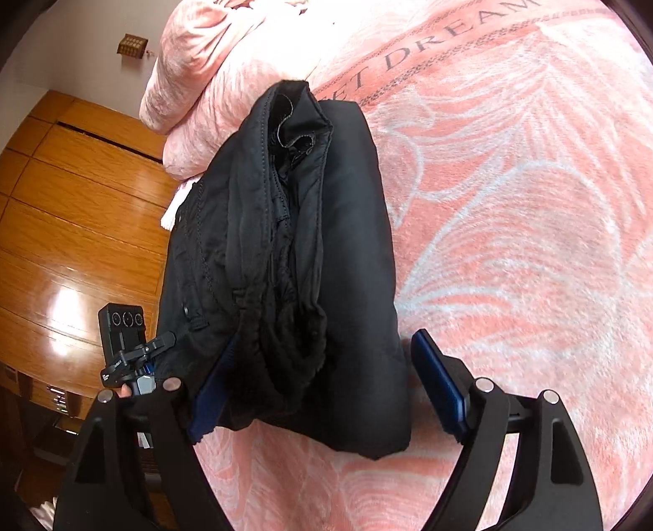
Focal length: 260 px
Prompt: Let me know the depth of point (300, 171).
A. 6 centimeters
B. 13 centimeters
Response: B

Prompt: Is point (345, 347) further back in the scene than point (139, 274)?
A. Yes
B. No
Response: B

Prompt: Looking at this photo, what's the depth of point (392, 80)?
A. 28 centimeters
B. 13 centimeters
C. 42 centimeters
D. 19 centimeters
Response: D

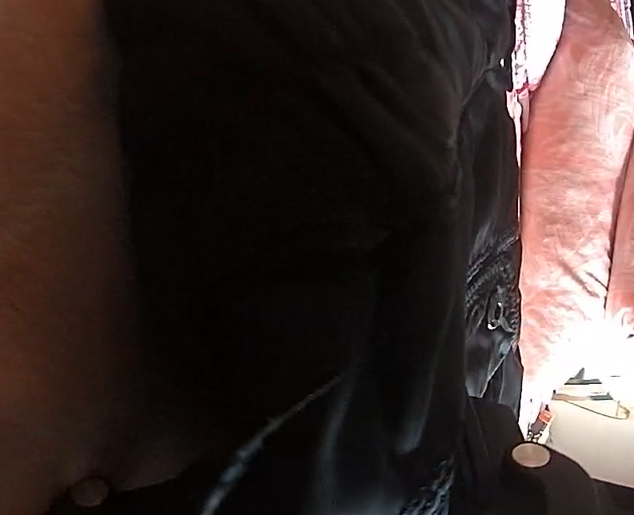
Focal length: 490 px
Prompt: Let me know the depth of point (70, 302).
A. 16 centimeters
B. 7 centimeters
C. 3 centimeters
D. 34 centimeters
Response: B

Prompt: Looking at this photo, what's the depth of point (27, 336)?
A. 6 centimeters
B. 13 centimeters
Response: A

